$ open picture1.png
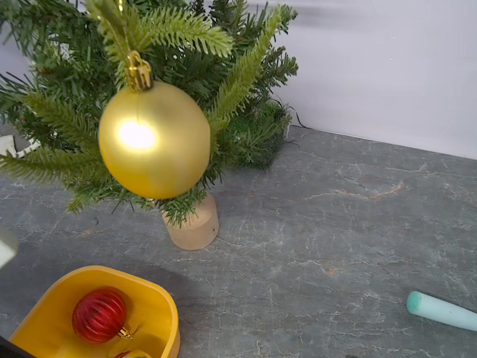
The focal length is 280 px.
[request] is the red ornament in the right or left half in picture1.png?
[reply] left
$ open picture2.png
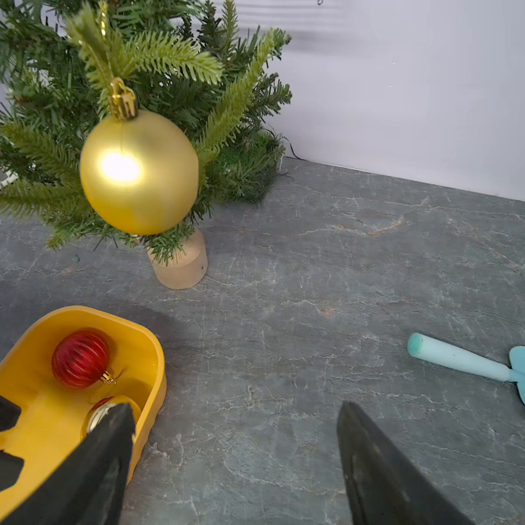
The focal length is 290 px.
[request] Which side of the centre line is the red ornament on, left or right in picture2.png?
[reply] left
